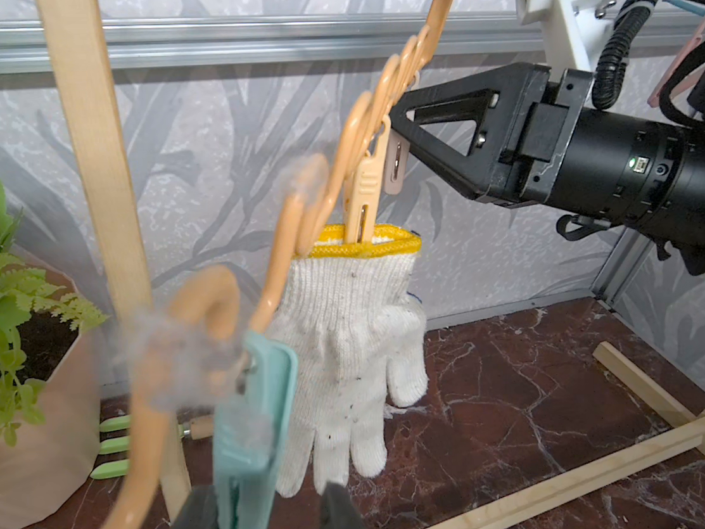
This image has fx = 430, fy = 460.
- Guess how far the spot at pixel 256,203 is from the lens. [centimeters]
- 47.6 cm
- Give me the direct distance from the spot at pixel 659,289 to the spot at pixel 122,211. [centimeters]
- 88.0 cm
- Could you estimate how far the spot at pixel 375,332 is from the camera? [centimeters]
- 21.9 cm
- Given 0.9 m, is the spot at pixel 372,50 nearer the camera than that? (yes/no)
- Yes
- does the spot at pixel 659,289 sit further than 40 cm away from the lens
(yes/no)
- Yes
